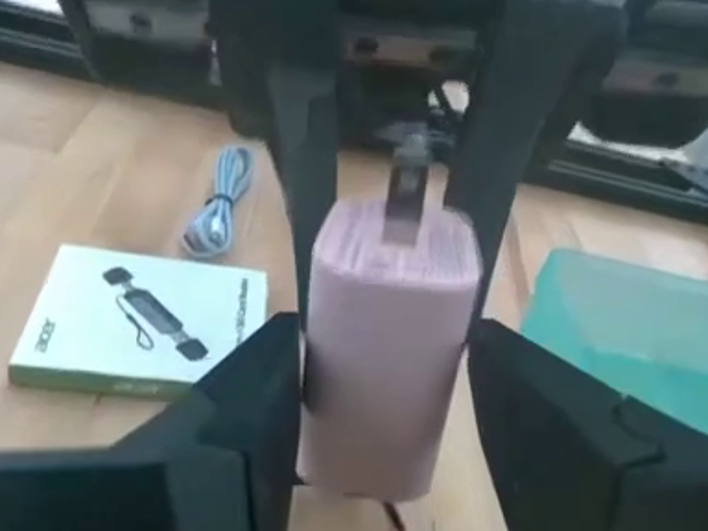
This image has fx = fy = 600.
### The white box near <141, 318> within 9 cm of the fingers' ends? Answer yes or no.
No

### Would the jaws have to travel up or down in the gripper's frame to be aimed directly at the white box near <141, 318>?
Down

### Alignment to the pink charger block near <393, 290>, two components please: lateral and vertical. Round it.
0 cm left, 2 cm up

